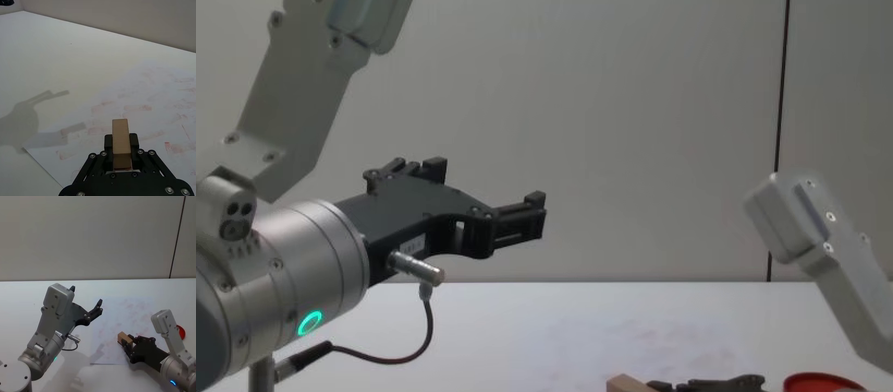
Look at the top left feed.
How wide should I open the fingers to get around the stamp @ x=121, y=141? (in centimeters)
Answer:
That'd be about 1.8 centimeters.
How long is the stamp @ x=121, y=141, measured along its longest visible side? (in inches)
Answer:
About 2.1 inches, I think.
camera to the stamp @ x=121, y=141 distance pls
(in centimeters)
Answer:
That's 16.7 centimeters.
